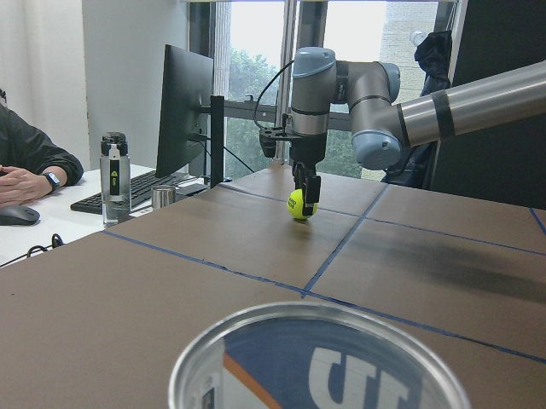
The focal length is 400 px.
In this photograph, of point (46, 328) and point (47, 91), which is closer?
point (46, 328)

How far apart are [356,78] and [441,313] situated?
42.2 centimetres

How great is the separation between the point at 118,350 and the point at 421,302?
1.339 feet

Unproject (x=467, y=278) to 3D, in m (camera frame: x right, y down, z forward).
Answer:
(0.322, 0.119, 0.659)

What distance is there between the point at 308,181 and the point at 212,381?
466 mm

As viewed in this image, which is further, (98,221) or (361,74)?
(98,221)

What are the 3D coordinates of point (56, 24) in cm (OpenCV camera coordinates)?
(-115.8, -97.8, 211.2)

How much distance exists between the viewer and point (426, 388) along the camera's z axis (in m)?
0.402

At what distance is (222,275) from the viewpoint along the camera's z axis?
60.1 centimetres

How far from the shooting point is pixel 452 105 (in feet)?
2.022

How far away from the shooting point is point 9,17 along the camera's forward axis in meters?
2.112

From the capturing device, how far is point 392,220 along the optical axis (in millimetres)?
929

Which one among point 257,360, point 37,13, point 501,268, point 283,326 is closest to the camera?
point 257,360

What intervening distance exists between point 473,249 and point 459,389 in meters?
0.450

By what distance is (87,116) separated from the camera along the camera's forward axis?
220.4 centimetres

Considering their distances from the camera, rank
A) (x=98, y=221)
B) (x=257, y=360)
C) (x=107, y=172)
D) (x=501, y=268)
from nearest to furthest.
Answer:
(x=257, y=360) → (x=501, y=268) → (x=107, y=172) → (x=98, y=221)

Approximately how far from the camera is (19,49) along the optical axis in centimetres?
218.7

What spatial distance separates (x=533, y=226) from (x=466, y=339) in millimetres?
637

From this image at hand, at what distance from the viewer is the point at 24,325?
0.448 m

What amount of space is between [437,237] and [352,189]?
377 millimetres

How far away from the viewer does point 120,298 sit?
0.519 meters

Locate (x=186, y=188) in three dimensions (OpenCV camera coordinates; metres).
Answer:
(-0.299, -0.062, 1.366)

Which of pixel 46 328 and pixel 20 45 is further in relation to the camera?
pixel 20 45
